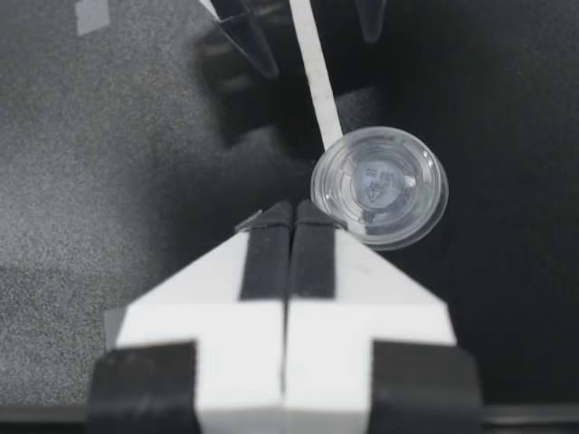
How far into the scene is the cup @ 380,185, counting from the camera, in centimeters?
21.4
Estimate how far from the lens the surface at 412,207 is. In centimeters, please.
20.7
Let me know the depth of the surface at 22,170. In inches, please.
11.3
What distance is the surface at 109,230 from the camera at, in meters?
0.265
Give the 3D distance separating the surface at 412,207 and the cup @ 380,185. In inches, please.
0.6
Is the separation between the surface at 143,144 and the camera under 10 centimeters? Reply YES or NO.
NO
